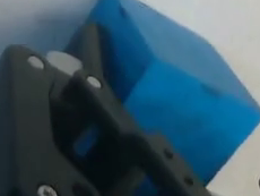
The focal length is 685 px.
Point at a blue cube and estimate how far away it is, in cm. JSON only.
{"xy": [176, 87], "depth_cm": 20.6}
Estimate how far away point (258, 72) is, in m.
0.277
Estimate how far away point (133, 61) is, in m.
0.206
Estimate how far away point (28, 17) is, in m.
0.234
